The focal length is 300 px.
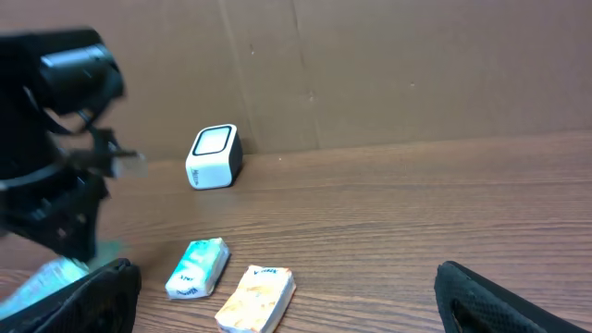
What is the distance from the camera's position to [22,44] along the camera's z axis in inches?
8.79

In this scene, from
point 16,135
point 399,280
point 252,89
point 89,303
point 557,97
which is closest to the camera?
point 89,303

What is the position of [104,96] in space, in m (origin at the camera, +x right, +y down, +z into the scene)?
(-0.172, -0.062, 0.270)

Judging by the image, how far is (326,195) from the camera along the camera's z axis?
0.478 metres

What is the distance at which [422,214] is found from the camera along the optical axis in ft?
1.288

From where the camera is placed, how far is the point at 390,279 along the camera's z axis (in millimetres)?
309

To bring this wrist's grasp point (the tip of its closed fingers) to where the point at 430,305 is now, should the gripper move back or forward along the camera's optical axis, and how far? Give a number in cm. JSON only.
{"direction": "forward", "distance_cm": 18.0}

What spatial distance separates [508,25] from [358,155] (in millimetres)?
313

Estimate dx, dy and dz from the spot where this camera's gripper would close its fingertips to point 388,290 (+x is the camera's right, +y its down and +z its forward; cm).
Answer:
(9.5, 9.1, 20.3)

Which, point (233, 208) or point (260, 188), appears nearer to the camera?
point (233, 208)

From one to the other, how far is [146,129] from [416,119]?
65.4 cm

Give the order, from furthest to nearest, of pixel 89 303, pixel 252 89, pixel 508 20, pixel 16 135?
pixel 252 89
pixel 508 20
pixel 16 135
pixel 89 303

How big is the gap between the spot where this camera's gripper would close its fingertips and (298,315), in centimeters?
22.9

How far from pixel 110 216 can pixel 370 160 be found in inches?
19.68

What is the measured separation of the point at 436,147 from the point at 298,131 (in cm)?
27.5

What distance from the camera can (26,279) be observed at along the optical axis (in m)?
0.434

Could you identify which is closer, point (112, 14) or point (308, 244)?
point (308, 244)

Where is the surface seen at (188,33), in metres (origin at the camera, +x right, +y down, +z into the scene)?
(-0.219, -0.274, 0.620)

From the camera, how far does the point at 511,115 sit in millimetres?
520

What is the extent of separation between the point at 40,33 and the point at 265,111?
44.2 centimetres

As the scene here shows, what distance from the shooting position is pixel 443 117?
21.79 inches

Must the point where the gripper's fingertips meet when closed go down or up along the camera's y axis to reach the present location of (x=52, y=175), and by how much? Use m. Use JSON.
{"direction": "up", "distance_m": 0.026}

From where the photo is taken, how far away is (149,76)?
0.701 meters

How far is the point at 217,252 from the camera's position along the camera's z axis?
0.361m

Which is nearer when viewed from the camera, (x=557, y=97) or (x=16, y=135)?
(x=16, y=135)

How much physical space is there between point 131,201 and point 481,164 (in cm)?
64.6

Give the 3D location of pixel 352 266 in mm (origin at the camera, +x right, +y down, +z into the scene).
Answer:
(67, 114, 336)
